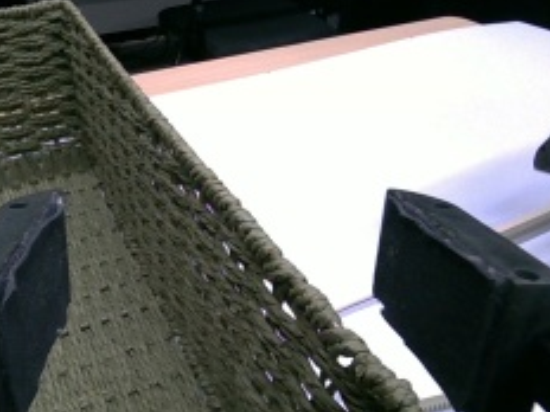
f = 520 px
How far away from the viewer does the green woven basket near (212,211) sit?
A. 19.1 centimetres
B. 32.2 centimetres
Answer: A.
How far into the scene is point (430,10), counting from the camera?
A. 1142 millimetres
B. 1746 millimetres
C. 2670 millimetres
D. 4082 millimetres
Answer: B.
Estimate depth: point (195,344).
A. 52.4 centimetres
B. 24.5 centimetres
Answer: B.
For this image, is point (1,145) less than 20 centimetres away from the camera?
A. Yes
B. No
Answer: B.
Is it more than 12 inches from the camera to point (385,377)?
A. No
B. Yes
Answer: A.
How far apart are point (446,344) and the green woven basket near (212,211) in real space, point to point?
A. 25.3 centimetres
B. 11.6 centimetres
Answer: B.
